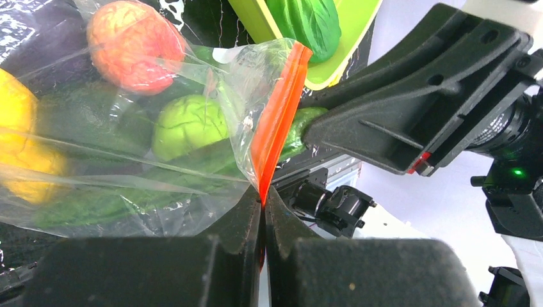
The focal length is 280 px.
Depth comparison between the spot at x=435, y=61 and the zipper at x=280, y=115: which is farther? Answer: The spot at x=435, y=61.
How far does the spot at x=129, y=109 lie from the point of view of this shot? Answer: 8.0 inches.
What depth would a depth sensor at the camera report for the spot at x=270, y=153? Answer: 5.0 inches.
I need to know which is nearer the camera, the spot at x=341, y=172 or the spot at x=514, y=252. Answer: The spot at x=514, y=252.
Give the depth of the spot at x=472, y=116 relative to the camera. Answer: 6.8 inches.
